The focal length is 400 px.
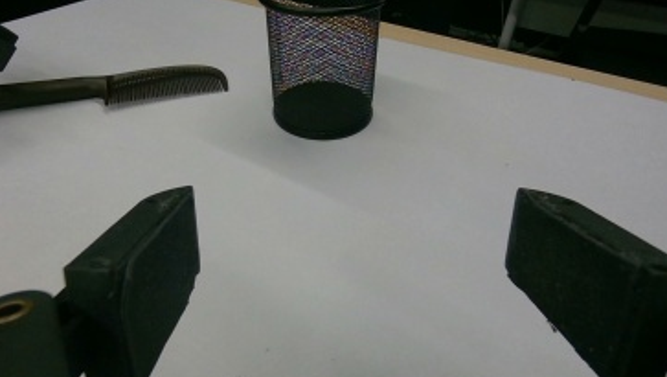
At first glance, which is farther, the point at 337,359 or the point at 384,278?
the point at 384,278

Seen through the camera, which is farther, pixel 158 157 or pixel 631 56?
pixel 631 56

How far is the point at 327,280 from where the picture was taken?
0.705 feet

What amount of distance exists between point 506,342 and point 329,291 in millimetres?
88

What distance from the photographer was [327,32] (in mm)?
251

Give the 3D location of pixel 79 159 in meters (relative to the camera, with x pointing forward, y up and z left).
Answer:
(0.283, 0.022, 0.186)

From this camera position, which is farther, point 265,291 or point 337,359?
point 265,291

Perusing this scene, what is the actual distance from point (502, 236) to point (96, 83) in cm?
34.6

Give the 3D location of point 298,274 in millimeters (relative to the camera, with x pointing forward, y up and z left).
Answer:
(217, -47, 19)

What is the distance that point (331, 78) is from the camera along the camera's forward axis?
0.274 metres

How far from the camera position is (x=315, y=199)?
0.260 m

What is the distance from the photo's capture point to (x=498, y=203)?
26.2 centimetres

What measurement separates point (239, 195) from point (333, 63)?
0.354ft

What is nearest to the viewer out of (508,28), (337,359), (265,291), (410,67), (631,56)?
(337,359)

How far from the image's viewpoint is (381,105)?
34.7 cm

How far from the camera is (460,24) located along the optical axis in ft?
6.628

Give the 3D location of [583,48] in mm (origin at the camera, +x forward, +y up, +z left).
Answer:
(958, 331, -590)

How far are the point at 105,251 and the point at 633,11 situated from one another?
1.695m

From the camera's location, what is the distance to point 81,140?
0.982ft

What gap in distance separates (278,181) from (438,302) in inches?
5.07

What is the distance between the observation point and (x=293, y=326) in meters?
0.195

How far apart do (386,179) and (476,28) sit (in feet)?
6.509

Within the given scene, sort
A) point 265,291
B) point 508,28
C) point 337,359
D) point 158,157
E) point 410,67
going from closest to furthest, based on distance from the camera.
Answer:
point 337,359 < point 265,291 < point 158,157 < point 410,67 < point 508,28
